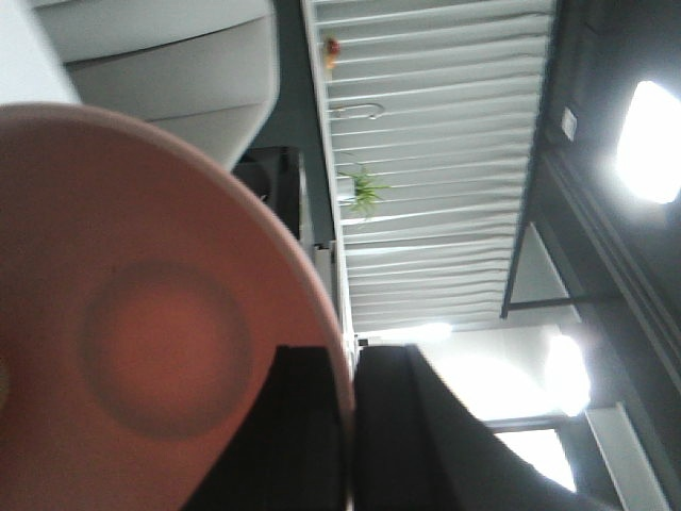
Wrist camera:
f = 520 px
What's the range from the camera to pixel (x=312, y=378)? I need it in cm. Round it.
It's about 9cm away.

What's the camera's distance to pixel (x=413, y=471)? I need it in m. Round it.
Pixel (x=413, y=471) sits about 0.08m away.

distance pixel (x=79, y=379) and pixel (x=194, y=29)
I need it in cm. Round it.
91cm

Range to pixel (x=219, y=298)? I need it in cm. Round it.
Roughly 15cm from the viewpoint.

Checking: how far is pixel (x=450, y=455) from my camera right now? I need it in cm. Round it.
Approximately 7cm.

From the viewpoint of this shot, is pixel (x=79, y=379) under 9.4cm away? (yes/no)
no

